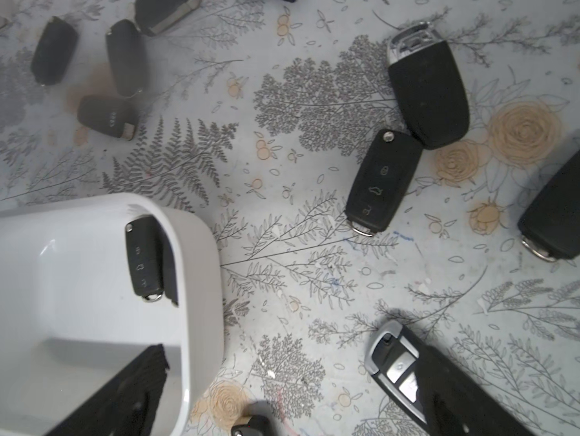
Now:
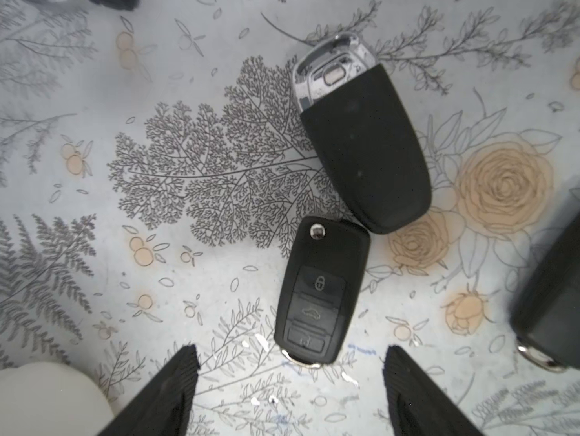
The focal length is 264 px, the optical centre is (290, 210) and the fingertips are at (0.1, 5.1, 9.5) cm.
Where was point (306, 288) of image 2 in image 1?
[374, 173]
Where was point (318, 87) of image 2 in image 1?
[403, 51]
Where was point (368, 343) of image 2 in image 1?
[409, 231]
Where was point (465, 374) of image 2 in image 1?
[480, 265]
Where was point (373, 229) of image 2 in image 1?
[426, 145]
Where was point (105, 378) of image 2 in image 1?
[217, 234]
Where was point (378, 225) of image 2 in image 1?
[430, 141]
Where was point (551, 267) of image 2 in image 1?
[552, 183]
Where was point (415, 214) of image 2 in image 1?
[458, 136]
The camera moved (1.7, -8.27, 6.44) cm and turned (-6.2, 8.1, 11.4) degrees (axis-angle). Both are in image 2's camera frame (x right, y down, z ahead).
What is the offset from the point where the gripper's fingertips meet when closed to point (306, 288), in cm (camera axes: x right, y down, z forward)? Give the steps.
Same point in image 1: (374, 173)
Lens distortion: small
Corrected for the turn = (374, 173) rotated by (6.2, -8.1, -11.4) degrees = (325, 133)
Shift in y = 133 - 288 = -155 px
Pixels from centre = 133 - 210 = -77 px
Depth = (focal length × move down - pixels from centre × move ahead) / shift = (264 × (-8.27) - (-77) × 6.44) / (-155) = (-2183.28 - (-495.88)) / (-155) = -1687.4 / (-155) = 10.9 cm
Right of the camera ≈ 0.7 cm
Down from the camera ≈ 3.0 cm
Offset = (right, down, depth) - fingertips = (0.7, 3.0, 10.9) - (0.1, 5.1, 9.5) = (0.6, -2.1, 1.4) cm
Between the fingers? no
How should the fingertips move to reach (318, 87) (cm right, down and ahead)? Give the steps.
Same point in image 1: (403, 51)
Lens distortion: small, but non-square pixels can throw off triangulation
Estimated depth ≈ 11.0 cm
Right of the camera ≈ 1.2 cm
Down from the camera ≈ -4.8 cm
Offset = (right, down, depth) - fingertips = (1.2, -4.8, 11.0) - (0.1, 5.1, 9.5) = (1.1, -9.9, 1.5) cm
Between the fingers? no
